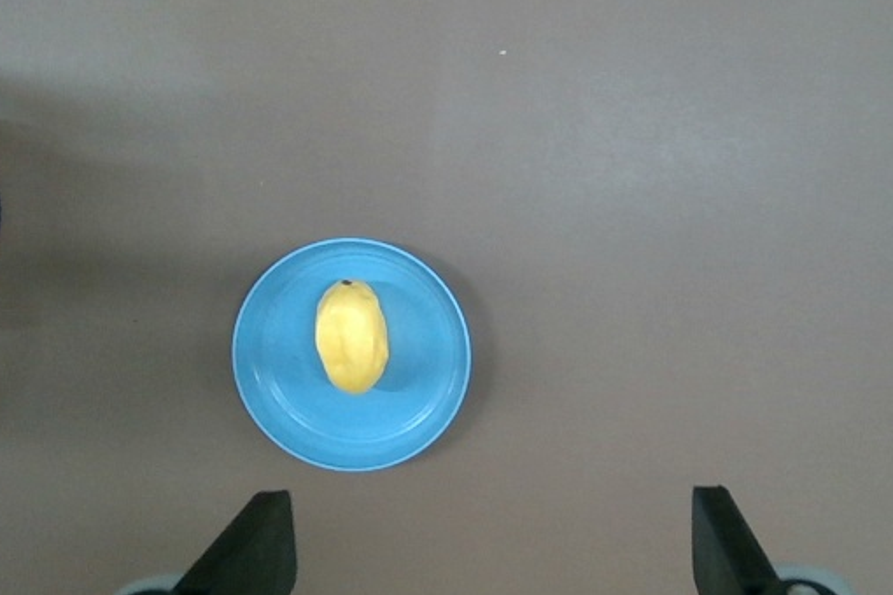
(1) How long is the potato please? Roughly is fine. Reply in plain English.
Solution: I'd say 9 cm.
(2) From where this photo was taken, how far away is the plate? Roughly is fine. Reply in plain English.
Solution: 57 cm from the camera.
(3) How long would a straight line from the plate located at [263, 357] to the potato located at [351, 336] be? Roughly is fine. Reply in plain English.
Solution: About 10 cm, straight-line.
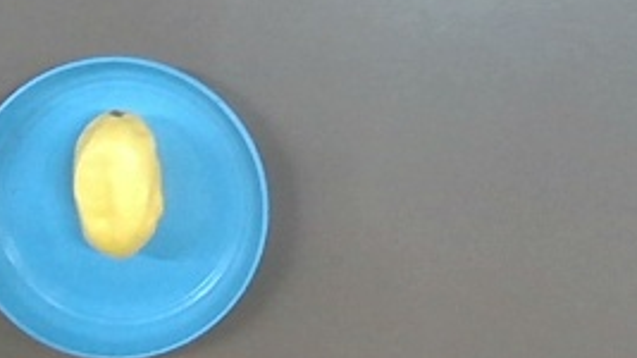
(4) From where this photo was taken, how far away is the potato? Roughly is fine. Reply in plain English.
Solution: 55 cm from the camera.
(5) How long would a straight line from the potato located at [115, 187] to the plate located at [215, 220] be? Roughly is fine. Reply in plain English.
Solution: About 8 cm, straight-line.
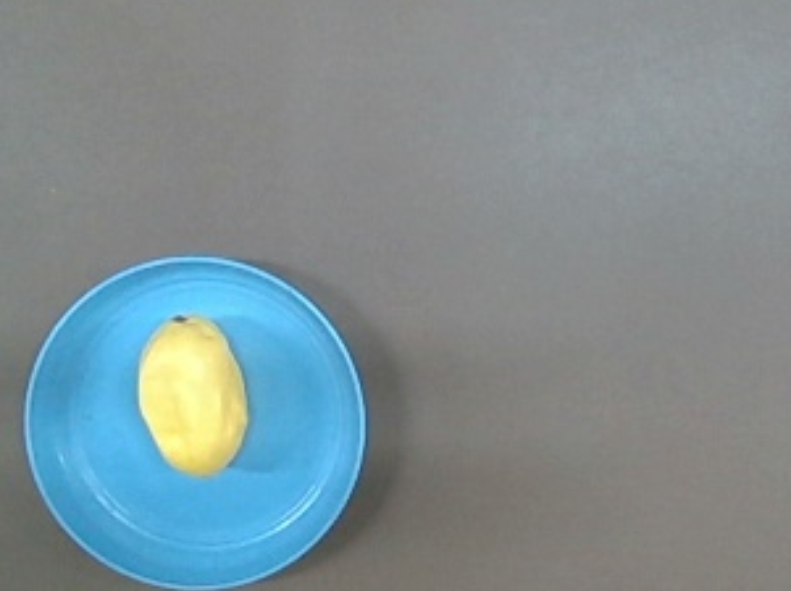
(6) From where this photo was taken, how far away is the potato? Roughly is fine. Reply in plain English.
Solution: 55 cm from the camera.
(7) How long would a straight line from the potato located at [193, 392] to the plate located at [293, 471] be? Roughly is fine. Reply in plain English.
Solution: About 9 cm, straight-line.
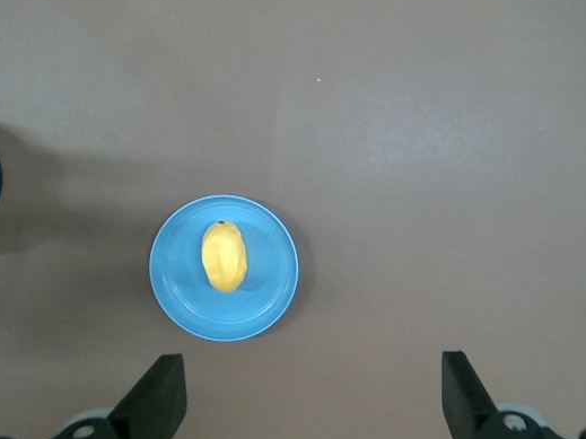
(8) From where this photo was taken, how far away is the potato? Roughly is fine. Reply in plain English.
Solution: 54 cm from the camera.
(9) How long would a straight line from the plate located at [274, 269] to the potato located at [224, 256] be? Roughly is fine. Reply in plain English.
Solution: About 8 cm, straight-line.
